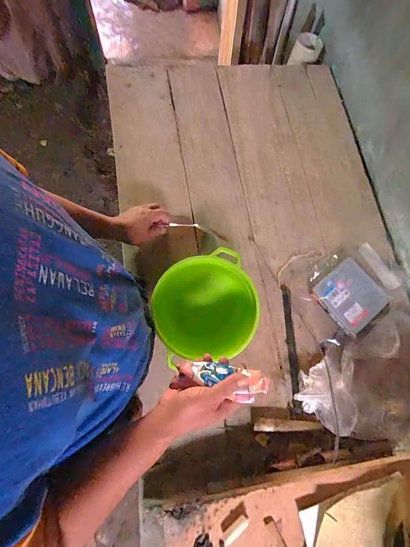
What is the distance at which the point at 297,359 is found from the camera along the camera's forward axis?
63.8 cm

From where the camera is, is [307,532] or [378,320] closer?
[307,532]

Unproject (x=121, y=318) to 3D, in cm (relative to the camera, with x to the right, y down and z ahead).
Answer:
(-11.3, 6.1, 38.5)

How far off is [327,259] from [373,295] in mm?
135

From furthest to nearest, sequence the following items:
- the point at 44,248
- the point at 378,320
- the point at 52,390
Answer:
the point at 378,320 > the point at 44,248 > the point at 52,390

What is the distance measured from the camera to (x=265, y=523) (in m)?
0.49

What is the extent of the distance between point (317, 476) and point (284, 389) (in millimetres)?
158

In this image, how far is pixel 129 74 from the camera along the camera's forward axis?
2.594 feet

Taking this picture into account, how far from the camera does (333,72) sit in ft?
2.86

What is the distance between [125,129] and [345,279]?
0.68m

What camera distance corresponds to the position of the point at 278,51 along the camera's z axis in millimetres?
1406

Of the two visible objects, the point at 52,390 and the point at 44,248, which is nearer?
the point at 52,390

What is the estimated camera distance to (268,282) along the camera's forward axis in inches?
27.04

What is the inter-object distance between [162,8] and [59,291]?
246.9 cm

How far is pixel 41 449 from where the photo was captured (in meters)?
0.23

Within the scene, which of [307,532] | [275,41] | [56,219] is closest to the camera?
[56,219]

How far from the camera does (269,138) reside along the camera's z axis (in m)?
0.80

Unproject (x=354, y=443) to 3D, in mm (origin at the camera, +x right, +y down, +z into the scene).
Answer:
(304, 346, 575)

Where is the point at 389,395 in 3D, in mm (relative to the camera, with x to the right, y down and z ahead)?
(394, 261, 603)

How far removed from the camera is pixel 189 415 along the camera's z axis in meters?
0.38

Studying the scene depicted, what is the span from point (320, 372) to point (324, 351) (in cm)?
4.8

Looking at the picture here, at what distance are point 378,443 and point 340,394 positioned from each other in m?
0.12
